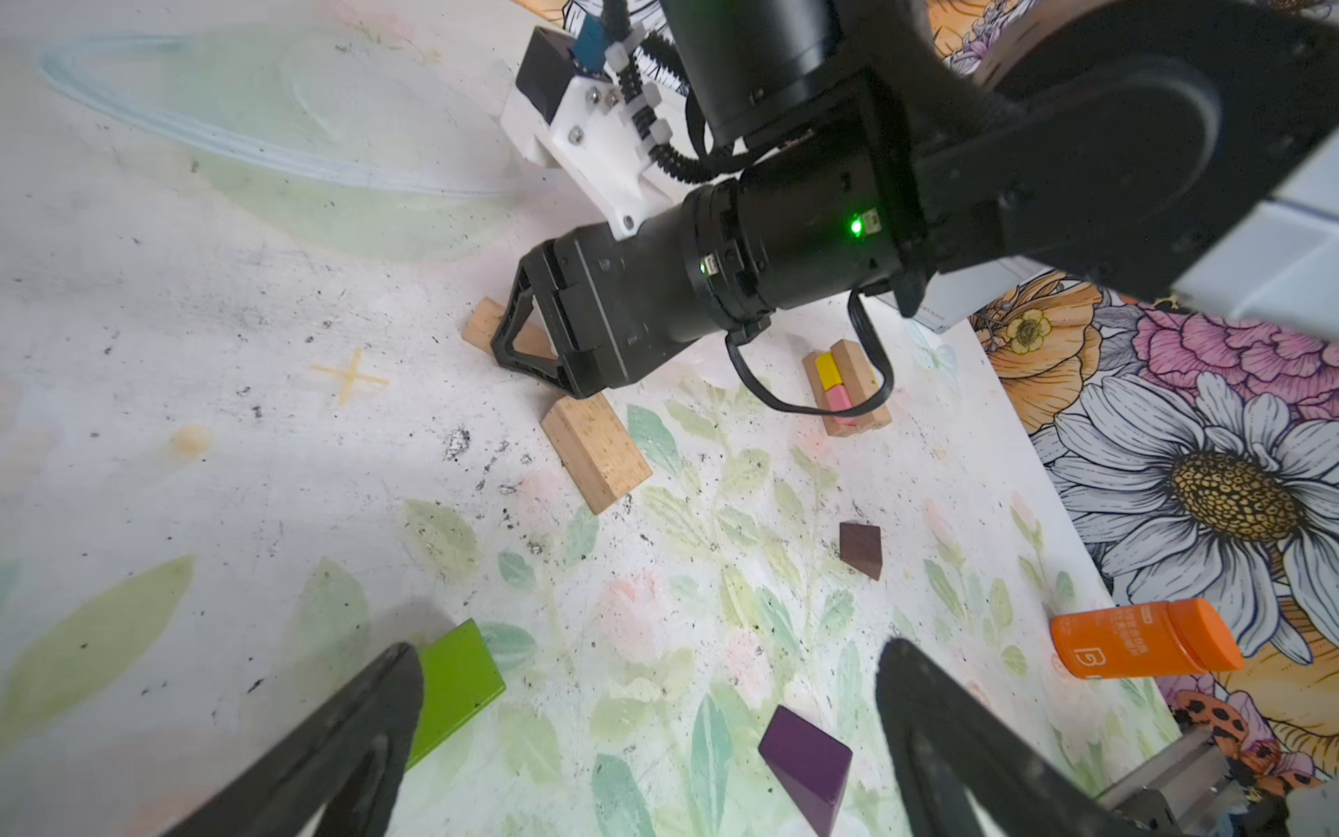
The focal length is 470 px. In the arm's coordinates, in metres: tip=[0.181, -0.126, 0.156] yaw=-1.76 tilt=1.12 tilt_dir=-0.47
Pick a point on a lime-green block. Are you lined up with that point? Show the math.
Lime-green block: pixel (462, 681)
Spot straight below the gripper: (495, 705)
Gap right in the picture ≈ -0.013 m
Gap up in the picture ≈ 0.007 m
Picture right, in the arm's axes = (cos(yaw), sin(yaw)) = (cos(-1.76), sin(-1.76)) = (-0.188, -0.982)
Picture up, in the arm's axes = (-sin(yaw), cos(yaw)) = (0.982, -0.188)
Move = gap right × picture right + gap up × picture up = -0.013 × (-0.188, -0.982) + 0.007 × (0.982, -0.188) = (0.009, 0.011) m
New position = tip + move = (0.181, -0.126) + (0.009, 0.011) = (0.190, -0.115) m
Length of the move = √(0.009² + 0.011²) = 0.014 m
Lined up (within 0.02 m)? 0.014 < 0.02, so yes
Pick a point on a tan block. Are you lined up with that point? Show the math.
Tan block: pixel (607, 466)
Spot straight below the gripper: (495, 705)
Gap right in the picture ≈ 0.040 m
Gap up in the picture ≈ 0.102 m
Picture right, in the arm's axes = (cos(yaw), sin(yaw)) = (cos(-1.76), sin(-1.76)) = (-0.188, -0.982)
Picture up, in the arm's axes = (-sin(yaw), cos(yaw)) = (0.982, -0.188)
Move = gap right × picture right + gap up × picture up = 0.040 × (-0.188, -0.982) + 0.102 × (0.982, -0.188) = (0.093, -0.058) m
New position = tip + move = (0.181, -0.126) + (0.093, -0.058) = (0.274, -0.184) m
Length of the move = √(0.093² + (-0.058)²) = 0.110 m
Lined up (within 0.02 m)? 0.110 ≥ 0.02, so no
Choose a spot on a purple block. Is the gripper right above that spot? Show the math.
Purple block: pixel (806, 757)
Spot straight below the gripper: (495, 705)
Gap right in the picture ≈ 0.169 m
Gap up in the picture ≈ -0.021 m
Picture right, in the arm's axes = (cos(yaw), sin(yaw)) = (cos(-1.76), sin(-1.76)) = (-0.188, -0.982)
Picture up, in the arm's axes = (-sin(yaw), cos(yaw)) = (0.982, -0.188)
Move = gap right × picture right + gap up × picture up = 0.169 × (-0.188, -0.982) + (-0.021) × (0.982, -0.188) = (-0.052, -0.162) m
New position = tip + move = (0.181, -0.126) + (-0.052, -0.162) = (0.129, -0.288) m
Length of the move = √((-0.052)² + (-0.162)²) = 0.170 m
Lined up (within 0.02 m)? 0.170 ≥ 0.02, so no
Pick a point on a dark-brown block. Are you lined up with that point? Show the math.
Dark-brown block: pixel (862, 538)
Spot straight below the gripper: (495, 705)
Gap right in the picture ≈ 0.261 m
Gap up in the picture ≈ 0.104 m
Picture right, in the arm's axes = (cos(yaw), sin(yaw)) = (cos(-1.76), sin(-1.76)) = (-0.188, -0.982)
Picture up, in the arm's axes = (-sin(yaw), cos(yaw)) = (0.982, -0.188)
Move = gap right × picture right + gap up × picture up = 0.261 × (-0.188, -0.982) + 0.104 × (0.982, -0.188) = (0.053, -0.276) m
New position = tip + move = (0.181, -0.126) + (0.053, -0.276) = (0.234, -0.402) m
Length of the move = √(0.053² + (-0.276)²) = 0.281 m
Lined up (within 0.02 m)? 0.281 ≥ 0.02, so no
